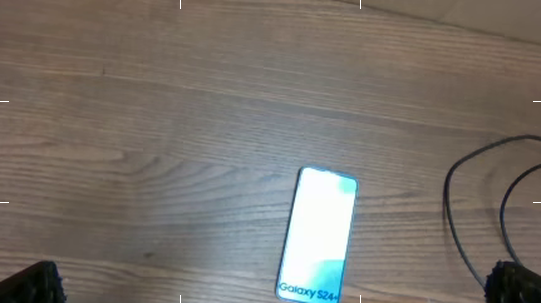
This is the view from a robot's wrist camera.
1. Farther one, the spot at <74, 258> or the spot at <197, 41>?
spot at <197, 41>
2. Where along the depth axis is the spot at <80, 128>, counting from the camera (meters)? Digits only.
0.463
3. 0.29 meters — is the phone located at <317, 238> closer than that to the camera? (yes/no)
no
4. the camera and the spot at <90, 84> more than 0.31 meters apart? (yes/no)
yes
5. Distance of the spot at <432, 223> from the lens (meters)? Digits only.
0.533
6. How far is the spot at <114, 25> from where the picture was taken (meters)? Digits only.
0.494
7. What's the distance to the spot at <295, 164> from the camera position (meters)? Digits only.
0.509
